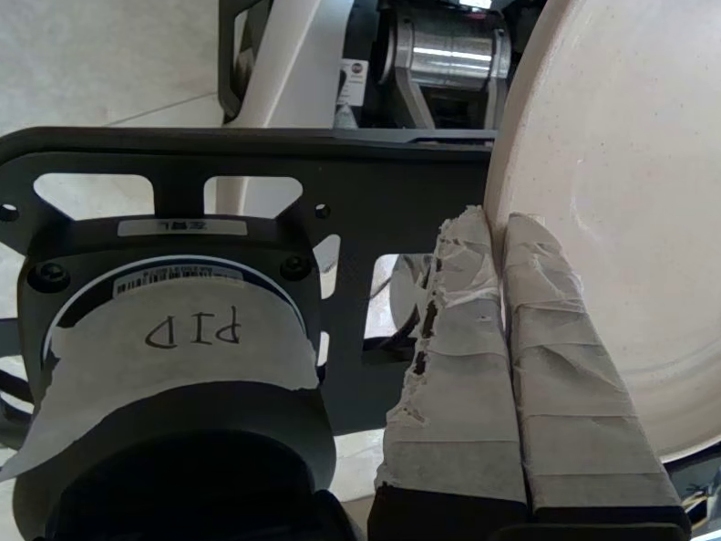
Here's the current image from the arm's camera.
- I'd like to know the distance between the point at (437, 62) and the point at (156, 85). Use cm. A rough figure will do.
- About 44 cm, straight-line.
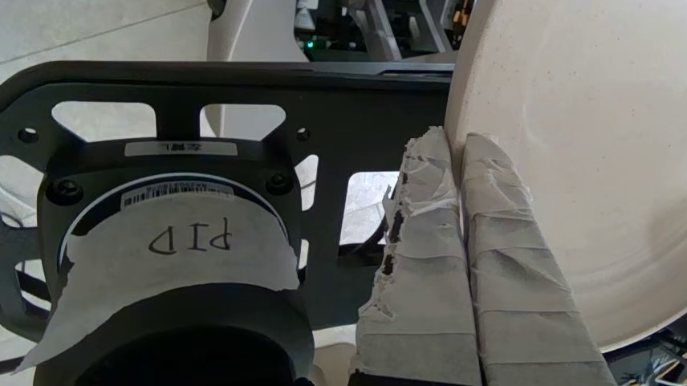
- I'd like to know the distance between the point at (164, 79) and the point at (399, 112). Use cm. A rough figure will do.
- About 10 cm, straight-line.
